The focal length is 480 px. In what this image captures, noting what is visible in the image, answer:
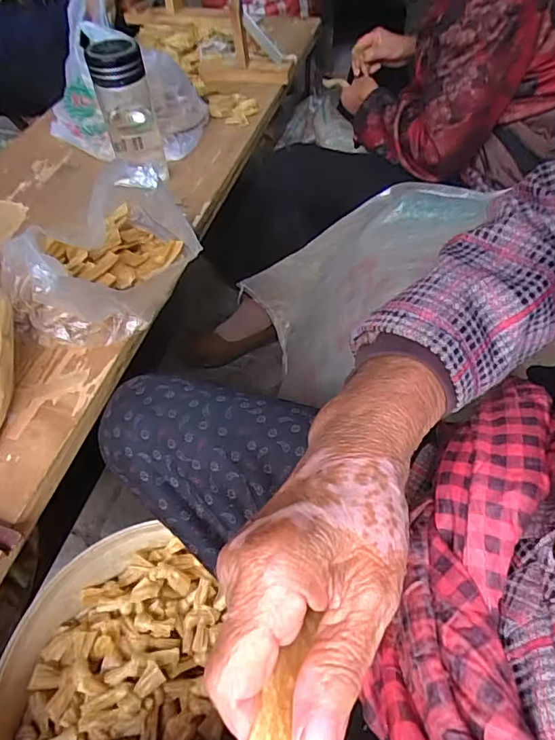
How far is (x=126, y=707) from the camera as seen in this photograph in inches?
16.92

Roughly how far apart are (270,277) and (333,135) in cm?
37.3

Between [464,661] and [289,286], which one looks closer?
[464,661]

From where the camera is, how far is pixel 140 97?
64.8cm

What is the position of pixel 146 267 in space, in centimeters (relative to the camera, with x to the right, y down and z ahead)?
(-15.3, -11.9, 56.3)

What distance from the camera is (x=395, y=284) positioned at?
0.632 metres

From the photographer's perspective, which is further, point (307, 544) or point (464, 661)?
point (464, 661)

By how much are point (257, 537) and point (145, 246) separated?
0.494 metres

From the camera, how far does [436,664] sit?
0.694ft

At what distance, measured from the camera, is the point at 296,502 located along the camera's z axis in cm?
18.0

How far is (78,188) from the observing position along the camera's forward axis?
0.727m

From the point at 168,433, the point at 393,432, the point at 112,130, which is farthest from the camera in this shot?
the point at 112,130

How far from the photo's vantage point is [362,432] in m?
0.211

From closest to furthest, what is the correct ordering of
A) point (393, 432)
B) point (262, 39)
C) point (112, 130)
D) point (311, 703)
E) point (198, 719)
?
point (311, 703), point (393, 432), point (198, 719), point (112, 130), point (262, 39)

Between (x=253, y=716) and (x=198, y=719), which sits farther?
(x=198, y=719)

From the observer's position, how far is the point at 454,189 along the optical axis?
77.2 centimetres

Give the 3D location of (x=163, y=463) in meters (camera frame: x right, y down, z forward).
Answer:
(-0.094, 0.077, 0.399)

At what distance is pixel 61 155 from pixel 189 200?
0.287m

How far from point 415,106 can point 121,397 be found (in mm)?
677

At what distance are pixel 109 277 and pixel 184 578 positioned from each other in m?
0.338

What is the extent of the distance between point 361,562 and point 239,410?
0.804ft

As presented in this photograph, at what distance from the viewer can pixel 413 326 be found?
0.812 ft

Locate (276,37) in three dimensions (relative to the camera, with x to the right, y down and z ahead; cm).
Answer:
(-0.2, -72.4, 105.4)
